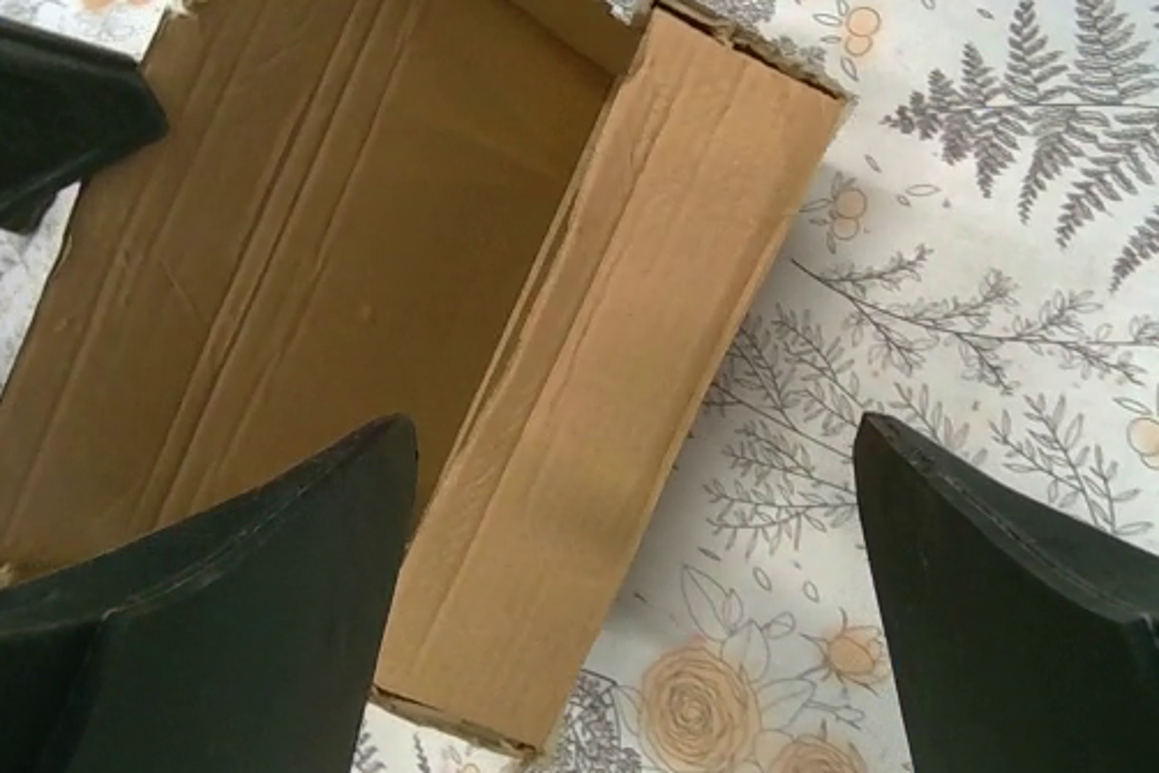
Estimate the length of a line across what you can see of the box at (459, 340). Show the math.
True span ~ 13.6 cm
Opposite edges: (100, 177), (680, 441)
Apparent span = sqrt((680 - 100)**2 + (441 - 177)**2) = 637 px
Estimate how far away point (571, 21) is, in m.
0.222
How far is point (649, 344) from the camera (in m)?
0.213
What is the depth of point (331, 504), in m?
0.110
